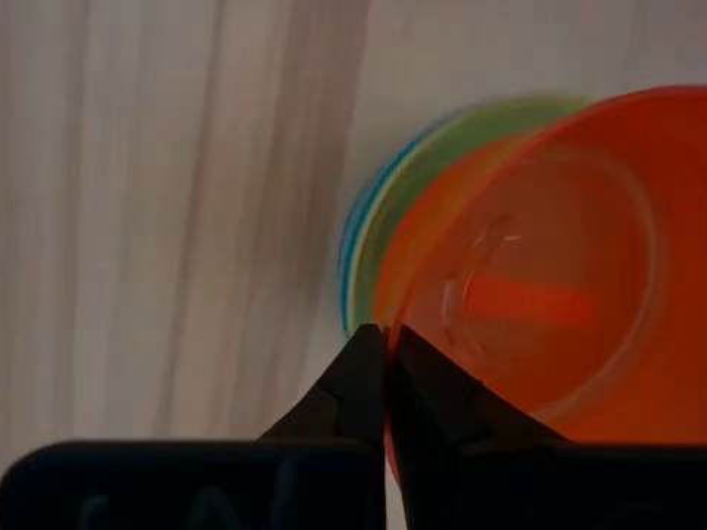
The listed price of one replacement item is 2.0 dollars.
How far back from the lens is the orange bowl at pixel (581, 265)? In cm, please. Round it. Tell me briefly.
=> I'd estimate 15 cm.
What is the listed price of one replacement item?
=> The listed price of one replacement item is 2.0 dollars.
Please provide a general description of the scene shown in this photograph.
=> A black gripper reaches toward a translucent orange bowl at the right of the view. Green and blue rims are visible behind or beneath the orange bowl, and everything rests on a pale surface with a wood-grain pattern.
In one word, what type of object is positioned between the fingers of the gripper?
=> Bowl
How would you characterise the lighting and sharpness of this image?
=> Dim and slightly blurry.
